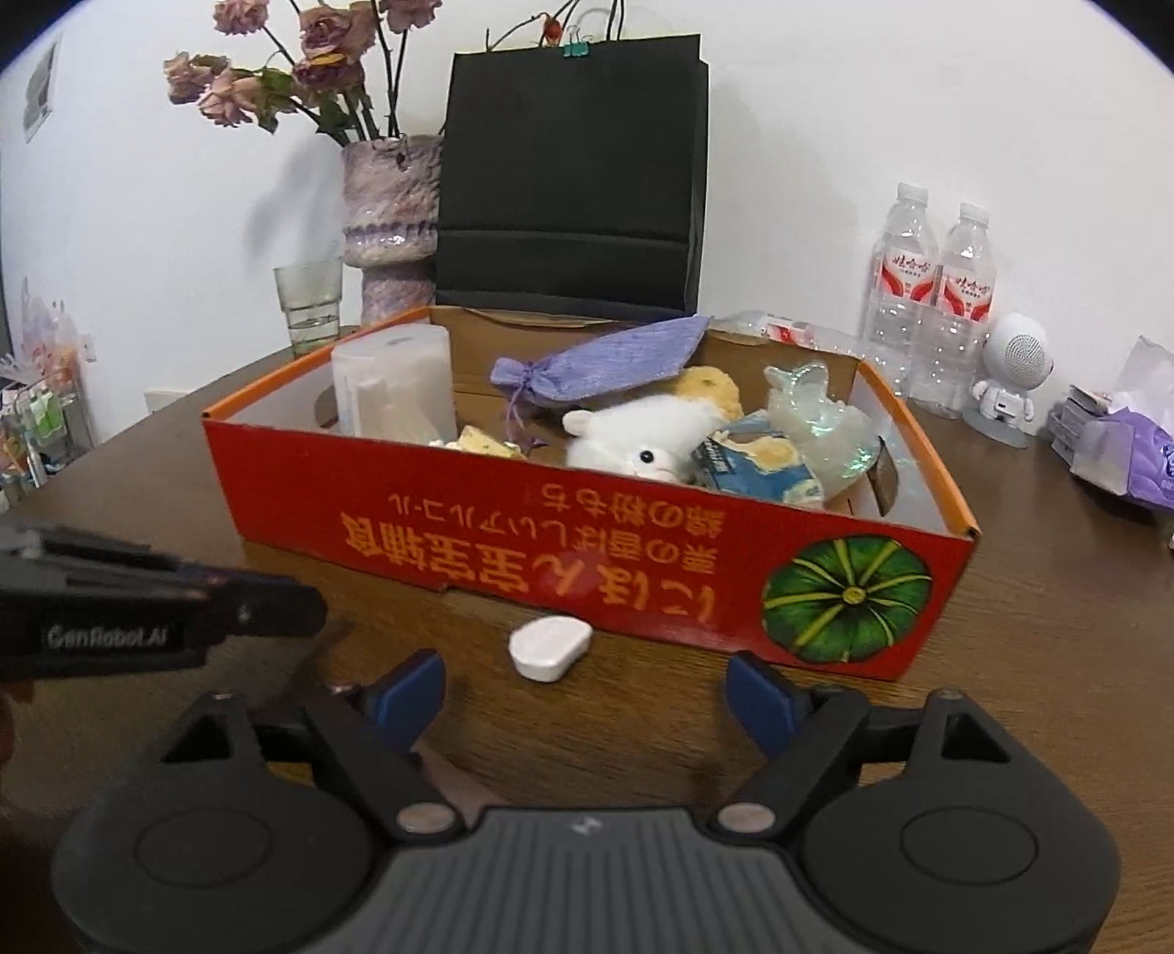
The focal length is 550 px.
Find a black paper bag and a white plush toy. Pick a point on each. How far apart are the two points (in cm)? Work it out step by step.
Black paper bag: at (572, 177), depth ~ 42.3 cm
White plush toy: at (650, 435), depth ~ 26.8 cm
Gap across the image ~ 27.8 cm
Depth gap = 42.3 - 26.8 = 15.5 cm
Straight-line distance = sqrt(gap across the image**2 + depth gap**2) = sqrt(27.8**2 + 15.5**2) = 31.8 cm
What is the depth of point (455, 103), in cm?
40.6
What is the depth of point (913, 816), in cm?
5.0
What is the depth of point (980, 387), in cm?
45.7
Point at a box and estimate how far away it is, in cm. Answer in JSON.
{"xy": [845, 588], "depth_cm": 16.9}
